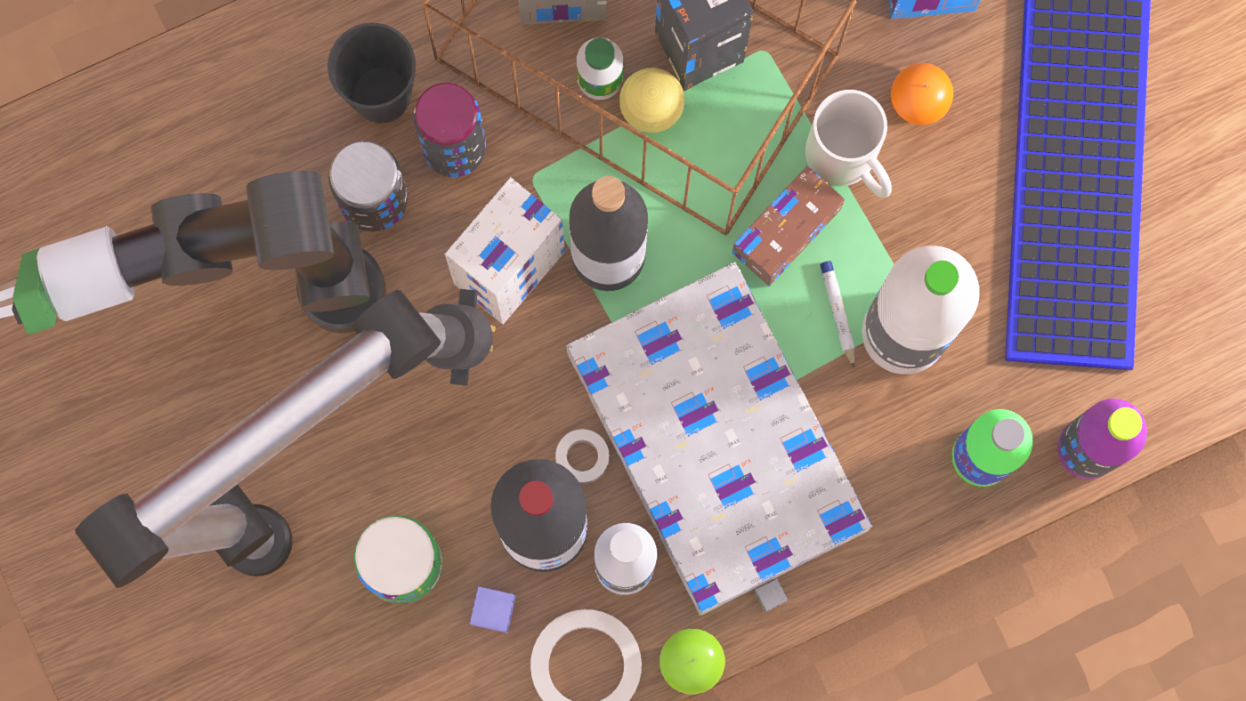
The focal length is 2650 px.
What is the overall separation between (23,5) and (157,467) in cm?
101.3

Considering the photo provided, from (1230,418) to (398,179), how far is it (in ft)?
2.888

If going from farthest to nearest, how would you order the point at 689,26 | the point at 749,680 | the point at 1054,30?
the point at 749,680 > the point at 1054,30 > the point at 689,26

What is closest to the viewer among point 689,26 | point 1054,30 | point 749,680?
point 689,26

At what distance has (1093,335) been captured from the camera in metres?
2.706

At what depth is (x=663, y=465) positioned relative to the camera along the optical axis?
2639mm

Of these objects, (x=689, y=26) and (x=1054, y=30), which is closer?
(x=689, y=26)

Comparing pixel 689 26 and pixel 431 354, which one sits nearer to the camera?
pixel 431 354

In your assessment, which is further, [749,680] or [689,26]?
[749,680]

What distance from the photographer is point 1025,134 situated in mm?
2742

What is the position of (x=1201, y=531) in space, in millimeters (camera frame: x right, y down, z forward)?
(736, 230, 3375)

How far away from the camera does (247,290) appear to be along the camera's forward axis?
2.725 metres

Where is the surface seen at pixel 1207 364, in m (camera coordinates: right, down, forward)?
(0.599, 0.014, 2.720)

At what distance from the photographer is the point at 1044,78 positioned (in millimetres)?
2748

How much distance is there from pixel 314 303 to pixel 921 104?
651mm

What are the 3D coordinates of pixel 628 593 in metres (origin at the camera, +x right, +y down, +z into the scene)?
(0.006, 0.245, 2.669)

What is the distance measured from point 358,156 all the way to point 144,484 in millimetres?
403

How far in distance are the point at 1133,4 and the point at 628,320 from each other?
62.8cm

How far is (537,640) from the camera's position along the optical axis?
2647mm

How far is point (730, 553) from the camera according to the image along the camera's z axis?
2.626 meters

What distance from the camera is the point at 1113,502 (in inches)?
133.09

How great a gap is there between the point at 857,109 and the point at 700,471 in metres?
0.405

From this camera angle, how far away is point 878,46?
2.770 metres
